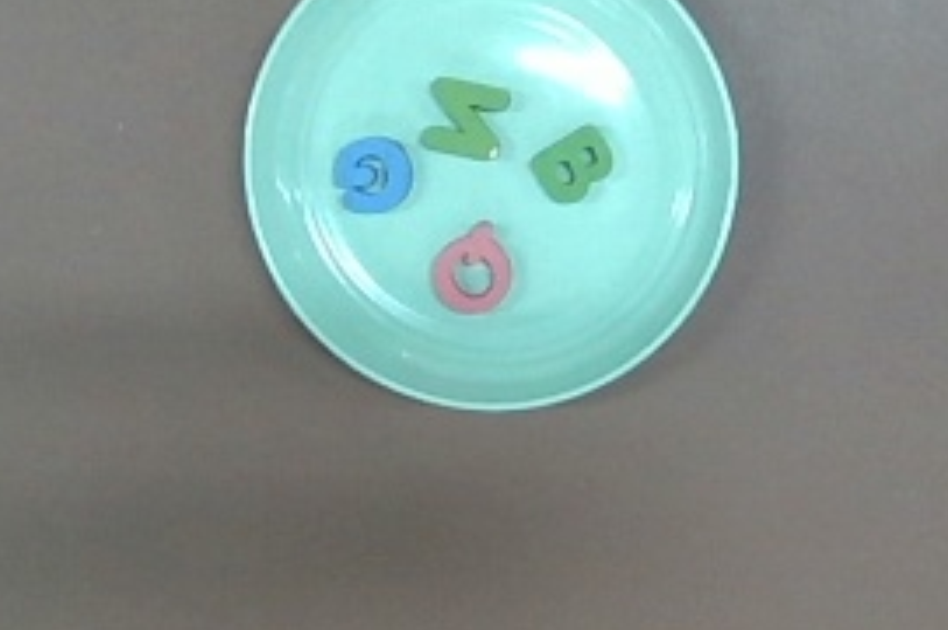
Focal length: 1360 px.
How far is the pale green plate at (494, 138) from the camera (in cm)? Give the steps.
Actual size ≈ 19.8 cm
Opposite edges: (246, 162), (736, 162)
Size in pixels = 736 - 246 = 490 px
Distance = focal length × actual size / size in pixels = 1360 × 19.8 / 490 = 55.0 cm
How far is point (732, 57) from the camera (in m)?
0.56
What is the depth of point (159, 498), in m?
0.59
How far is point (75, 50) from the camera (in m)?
0.56
